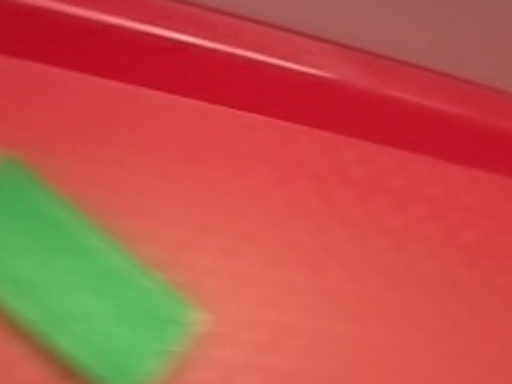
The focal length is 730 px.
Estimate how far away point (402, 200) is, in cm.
21.1
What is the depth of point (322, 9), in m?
0.184
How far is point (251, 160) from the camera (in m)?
0.197
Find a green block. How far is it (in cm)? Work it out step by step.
Position in the image: (9, 236)
Endpoints: (23, 327), (102, 231)
Apparent span = √((102 - 23)² + (327 - 231)²) = 124 px
Real span ≈ 2.8 cm
Depth = focal length × real span / apparent span = 730 × 2.8 / 124 = 16.5 cm
